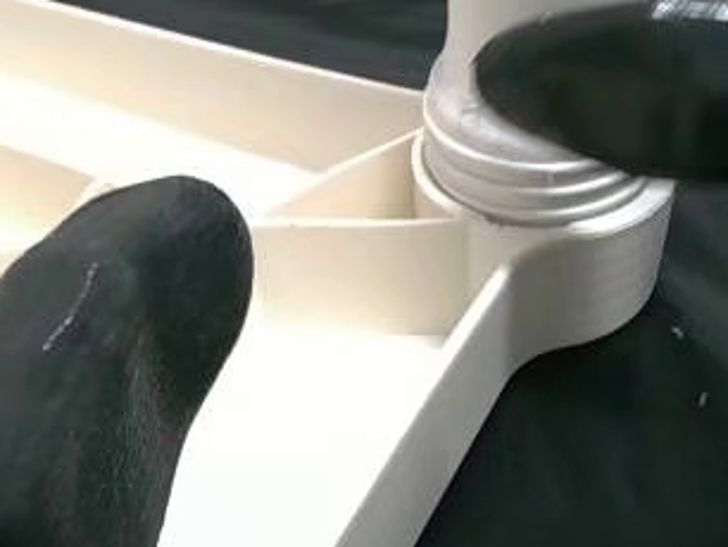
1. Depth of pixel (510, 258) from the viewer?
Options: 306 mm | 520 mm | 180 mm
180 mm
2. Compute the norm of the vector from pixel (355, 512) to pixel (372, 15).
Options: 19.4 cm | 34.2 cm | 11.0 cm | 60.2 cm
19.4 cm
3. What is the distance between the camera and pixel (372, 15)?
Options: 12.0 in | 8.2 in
12.0 in
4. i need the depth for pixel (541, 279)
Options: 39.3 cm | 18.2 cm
18.2 cm
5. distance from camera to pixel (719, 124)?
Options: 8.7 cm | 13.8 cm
13.8 cm
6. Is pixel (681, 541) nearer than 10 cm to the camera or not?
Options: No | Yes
No
